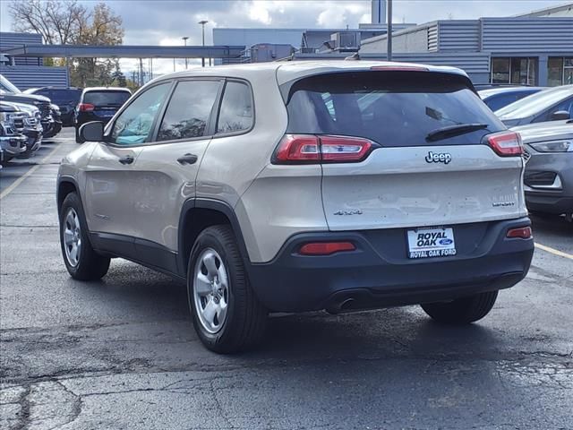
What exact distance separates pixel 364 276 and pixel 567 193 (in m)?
5.34

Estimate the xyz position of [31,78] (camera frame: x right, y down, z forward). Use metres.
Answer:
(-17.04, -9.13, 54.72)

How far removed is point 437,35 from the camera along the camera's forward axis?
38719 mm

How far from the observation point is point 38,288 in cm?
689

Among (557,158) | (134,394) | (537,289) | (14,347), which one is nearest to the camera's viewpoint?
(134,394)

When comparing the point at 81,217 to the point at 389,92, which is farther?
the point at 81,217

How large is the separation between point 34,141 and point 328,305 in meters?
15.9

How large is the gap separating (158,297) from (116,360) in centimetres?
166

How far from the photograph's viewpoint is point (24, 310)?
6.17m

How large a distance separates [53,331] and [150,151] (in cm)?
141

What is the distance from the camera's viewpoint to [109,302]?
647 centimetres

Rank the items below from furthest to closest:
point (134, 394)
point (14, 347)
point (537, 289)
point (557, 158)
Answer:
point (557, 158)
point (537, 289)
point (14, 347)
point (134, 394)

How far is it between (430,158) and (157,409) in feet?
6.59

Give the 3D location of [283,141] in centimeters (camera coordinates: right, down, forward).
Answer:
(-2, -40, 443)

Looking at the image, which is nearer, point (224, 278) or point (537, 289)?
point (224, 278)

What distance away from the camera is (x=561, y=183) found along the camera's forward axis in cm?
904

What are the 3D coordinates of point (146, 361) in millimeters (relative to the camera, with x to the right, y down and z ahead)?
(-850, 888, 4965)

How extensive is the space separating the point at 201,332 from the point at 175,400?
87cm

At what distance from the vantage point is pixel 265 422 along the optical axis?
4035mm

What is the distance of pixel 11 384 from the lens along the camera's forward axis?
459cm

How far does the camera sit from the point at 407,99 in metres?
4.78

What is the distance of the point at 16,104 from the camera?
19281 millimetres

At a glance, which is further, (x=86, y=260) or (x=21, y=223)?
(x=21, y=223)
